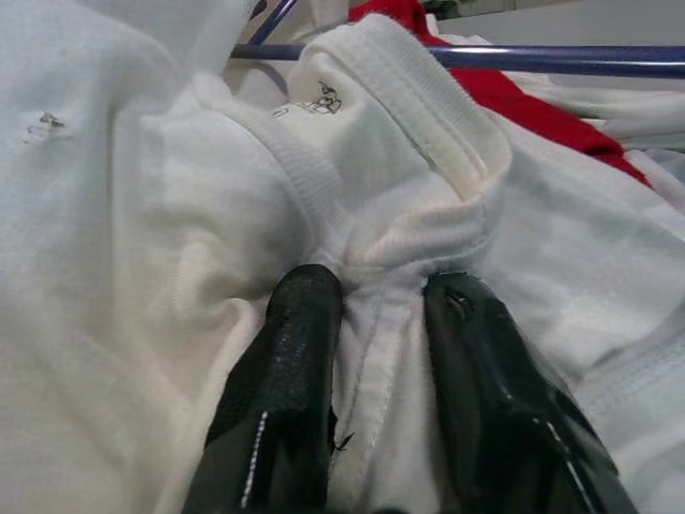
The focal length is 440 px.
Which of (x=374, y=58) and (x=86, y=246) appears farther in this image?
(x=374, y=58)

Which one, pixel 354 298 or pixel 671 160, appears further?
pixel 671 160

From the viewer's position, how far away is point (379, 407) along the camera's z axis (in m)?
0.081

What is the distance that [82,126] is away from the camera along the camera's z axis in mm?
86

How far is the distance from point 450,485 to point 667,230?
81 mm

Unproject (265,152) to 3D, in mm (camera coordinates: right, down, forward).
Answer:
(-15, -21, 88)

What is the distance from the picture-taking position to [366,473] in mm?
76

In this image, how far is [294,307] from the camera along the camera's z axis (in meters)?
0.078

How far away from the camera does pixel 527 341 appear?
70 mm

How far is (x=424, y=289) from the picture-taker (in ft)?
0.311

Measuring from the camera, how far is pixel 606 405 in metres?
0.090

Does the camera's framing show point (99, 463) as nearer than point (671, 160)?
Yes

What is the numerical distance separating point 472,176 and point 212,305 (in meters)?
0.067

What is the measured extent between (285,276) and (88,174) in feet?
0.143

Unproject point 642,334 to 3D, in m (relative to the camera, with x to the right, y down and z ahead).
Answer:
(0.067, 0.017, 0.094)

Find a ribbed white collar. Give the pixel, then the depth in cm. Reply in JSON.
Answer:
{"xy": [416, 111], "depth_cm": 10.5}

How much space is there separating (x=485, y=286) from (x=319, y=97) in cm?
6.3

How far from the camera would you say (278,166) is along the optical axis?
0.087 metres
